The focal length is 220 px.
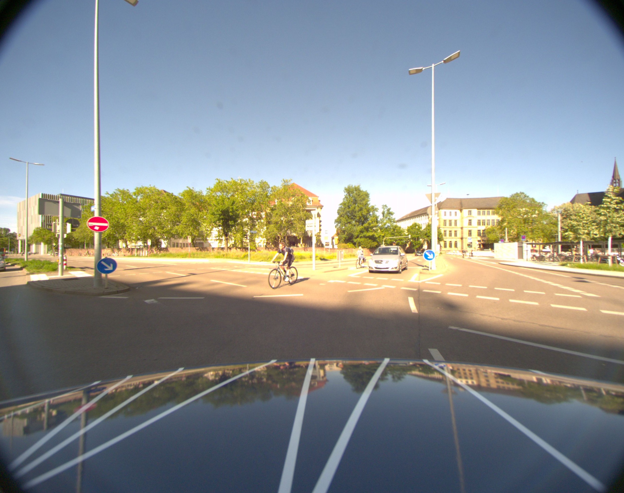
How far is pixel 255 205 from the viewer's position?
50.3 metres

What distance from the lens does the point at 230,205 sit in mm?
34687

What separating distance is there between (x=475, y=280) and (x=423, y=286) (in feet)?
11.1

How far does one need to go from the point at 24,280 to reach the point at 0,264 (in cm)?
790

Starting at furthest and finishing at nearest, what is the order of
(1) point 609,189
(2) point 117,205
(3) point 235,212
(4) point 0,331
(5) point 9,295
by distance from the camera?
(2) point 117,205 → (3) point 235,212 → (1) point 609,189 → (5) point 9,295 → (4) point 0,331

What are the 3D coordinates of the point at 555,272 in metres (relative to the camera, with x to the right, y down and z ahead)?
(15.34, 1.51, 13.85)

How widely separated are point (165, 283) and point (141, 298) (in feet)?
10.6

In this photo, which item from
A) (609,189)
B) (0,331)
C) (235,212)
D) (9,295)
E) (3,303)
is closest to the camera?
(0,331)

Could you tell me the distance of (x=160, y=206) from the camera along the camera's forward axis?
183 ft

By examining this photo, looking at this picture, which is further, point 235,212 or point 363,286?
point 235,212

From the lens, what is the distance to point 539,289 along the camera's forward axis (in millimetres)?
7836

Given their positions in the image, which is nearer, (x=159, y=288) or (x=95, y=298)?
(x=95, y=298)

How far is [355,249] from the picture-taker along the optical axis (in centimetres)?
5896

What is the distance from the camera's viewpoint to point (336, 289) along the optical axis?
8.24m

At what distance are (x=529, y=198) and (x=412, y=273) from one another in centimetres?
8898

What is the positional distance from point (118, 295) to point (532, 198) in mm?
100946

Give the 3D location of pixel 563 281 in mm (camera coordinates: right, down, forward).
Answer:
(11380, 1464, 9967)

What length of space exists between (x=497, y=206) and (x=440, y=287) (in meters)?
91.5

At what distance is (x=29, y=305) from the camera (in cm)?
675

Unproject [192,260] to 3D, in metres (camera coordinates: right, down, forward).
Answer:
(-15.80, 1.47, 28.79)

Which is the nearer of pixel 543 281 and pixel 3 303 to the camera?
pixel 3 303

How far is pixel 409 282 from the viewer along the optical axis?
368 inches

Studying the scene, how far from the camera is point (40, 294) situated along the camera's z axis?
27.9 ft
